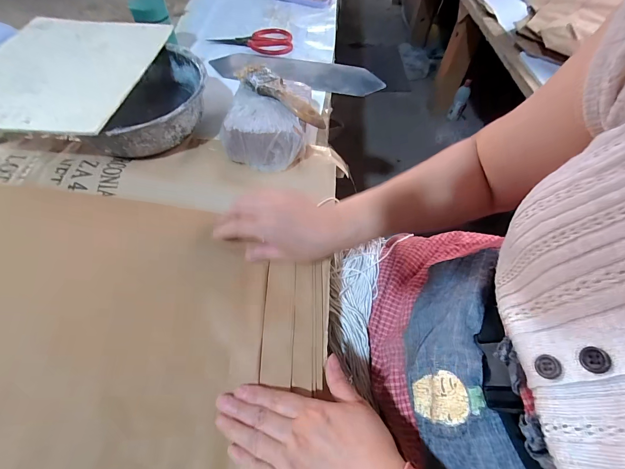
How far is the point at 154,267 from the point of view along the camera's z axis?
0.315m

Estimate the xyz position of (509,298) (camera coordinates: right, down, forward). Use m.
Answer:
(0.140, 0.045, 0.211)

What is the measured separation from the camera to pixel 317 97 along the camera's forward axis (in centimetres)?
55.1

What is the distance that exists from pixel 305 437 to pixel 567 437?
169 mm

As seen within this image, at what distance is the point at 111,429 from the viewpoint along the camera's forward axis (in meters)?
0.239

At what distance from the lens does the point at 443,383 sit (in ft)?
0.838

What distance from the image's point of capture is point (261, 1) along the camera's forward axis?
0.781m

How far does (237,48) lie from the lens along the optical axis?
645 millimetres

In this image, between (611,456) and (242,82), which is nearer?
(611,456)

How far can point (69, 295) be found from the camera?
287 millimetres

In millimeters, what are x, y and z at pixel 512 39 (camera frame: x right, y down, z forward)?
(640, -626, 950)

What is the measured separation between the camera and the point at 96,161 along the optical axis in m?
0.435

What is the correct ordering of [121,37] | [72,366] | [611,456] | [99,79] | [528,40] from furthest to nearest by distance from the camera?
[528,40] > [121,37] > [99,79] > [72,366] > [611,456]

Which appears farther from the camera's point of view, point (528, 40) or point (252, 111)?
point (528, 40)

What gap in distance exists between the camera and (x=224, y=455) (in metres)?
0.244

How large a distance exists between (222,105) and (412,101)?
61.37 inches

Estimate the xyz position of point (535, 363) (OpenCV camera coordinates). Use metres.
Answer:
(0.132, 0.076, 0.175)

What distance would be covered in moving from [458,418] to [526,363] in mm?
90

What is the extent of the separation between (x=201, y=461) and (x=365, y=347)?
0.724 ft

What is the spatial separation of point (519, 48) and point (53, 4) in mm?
1292

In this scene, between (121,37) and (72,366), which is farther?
(121,37)

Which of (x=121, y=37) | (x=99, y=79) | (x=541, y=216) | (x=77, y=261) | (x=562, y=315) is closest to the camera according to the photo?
(x=562, y=315)

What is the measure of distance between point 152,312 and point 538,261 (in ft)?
1.083
